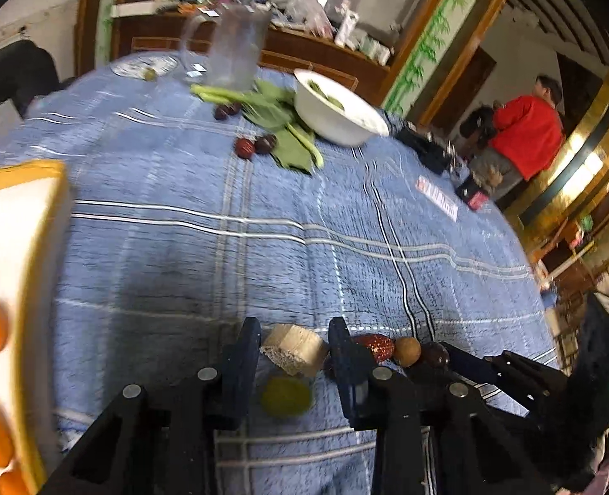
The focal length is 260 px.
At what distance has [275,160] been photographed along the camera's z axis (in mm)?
259

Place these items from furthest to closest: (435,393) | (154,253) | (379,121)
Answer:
(379,121)
(154,253)
(435,393)

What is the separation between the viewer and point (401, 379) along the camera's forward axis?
72 millimetres

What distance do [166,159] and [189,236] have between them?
0.309 feet

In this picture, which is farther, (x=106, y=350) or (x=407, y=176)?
(x=407, y=176)

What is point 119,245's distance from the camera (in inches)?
5.75

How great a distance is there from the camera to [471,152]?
268.0cm

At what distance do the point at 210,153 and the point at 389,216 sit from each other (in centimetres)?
20.0

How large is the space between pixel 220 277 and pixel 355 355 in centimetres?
10.7

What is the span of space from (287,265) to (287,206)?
5.9 centimetres

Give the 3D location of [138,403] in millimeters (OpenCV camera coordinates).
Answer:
(-48, 45, 53)

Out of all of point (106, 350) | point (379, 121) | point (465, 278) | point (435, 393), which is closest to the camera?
point (435, 393)

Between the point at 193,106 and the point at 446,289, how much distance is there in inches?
14.85

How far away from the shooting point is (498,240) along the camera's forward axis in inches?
14.50

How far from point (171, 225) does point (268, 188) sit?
0.303 ft

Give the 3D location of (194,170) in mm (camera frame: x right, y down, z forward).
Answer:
(-98, -70, 209)

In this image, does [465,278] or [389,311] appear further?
[465,278]

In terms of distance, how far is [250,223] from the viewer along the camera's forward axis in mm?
198

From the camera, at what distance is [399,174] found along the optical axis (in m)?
0.355

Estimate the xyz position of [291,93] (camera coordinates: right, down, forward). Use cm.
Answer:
(-1.8, -24.3, 35.4)

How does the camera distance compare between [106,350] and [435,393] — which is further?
[106,350]

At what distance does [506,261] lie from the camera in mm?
343

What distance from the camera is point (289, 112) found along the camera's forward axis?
32.2 cm
